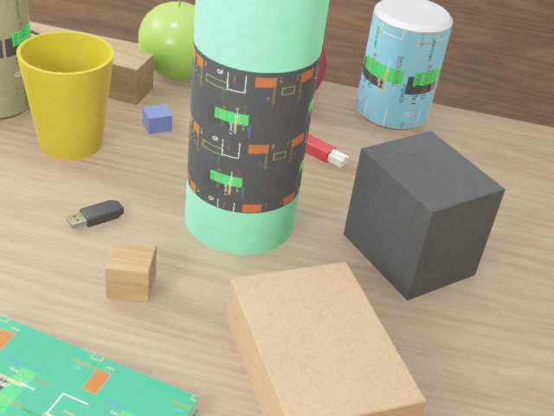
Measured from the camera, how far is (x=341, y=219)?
64.6 cm

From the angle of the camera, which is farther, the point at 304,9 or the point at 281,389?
the point at 304,9

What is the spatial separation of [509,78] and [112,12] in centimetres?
55.5

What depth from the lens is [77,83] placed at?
0.619m

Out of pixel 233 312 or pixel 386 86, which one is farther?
pixel 386 86

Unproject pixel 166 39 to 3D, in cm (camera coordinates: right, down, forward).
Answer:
(-10.6, -16.2, 75.3)

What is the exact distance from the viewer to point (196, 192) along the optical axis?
1.916 feet

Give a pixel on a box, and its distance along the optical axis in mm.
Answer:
[421,212], 537 mm

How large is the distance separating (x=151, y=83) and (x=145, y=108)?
64mm

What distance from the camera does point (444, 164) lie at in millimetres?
574

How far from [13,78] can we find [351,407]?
0.429 meters

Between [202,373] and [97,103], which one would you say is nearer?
[202,373]

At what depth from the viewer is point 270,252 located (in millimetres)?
604

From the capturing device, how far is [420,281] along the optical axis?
570 mm

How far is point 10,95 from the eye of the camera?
2.274ft

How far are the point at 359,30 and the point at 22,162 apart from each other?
54.2 cm

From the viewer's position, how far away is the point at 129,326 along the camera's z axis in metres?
0.527

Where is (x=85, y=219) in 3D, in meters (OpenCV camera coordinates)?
(-0.147, 0.009, 0.600)

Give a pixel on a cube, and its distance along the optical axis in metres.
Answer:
[131,271], 0.528 metres
